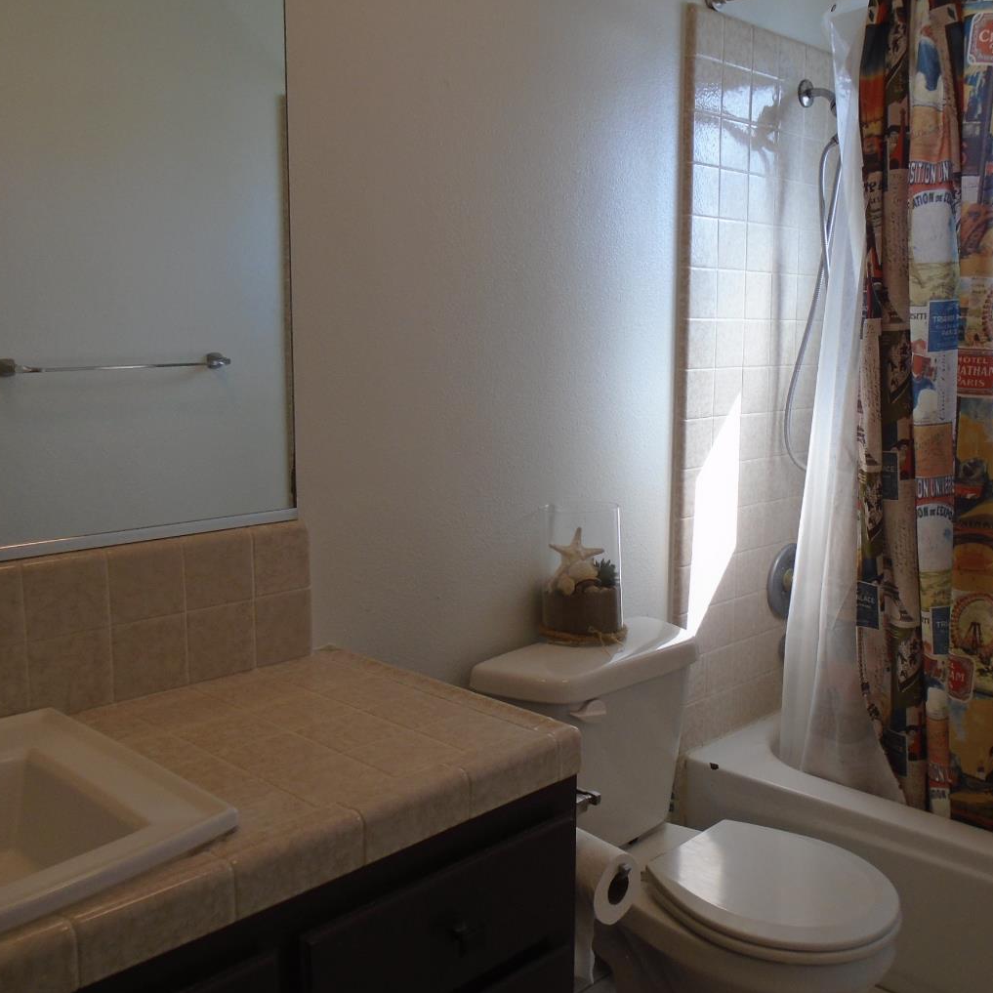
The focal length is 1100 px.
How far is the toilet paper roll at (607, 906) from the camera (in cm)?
155.6
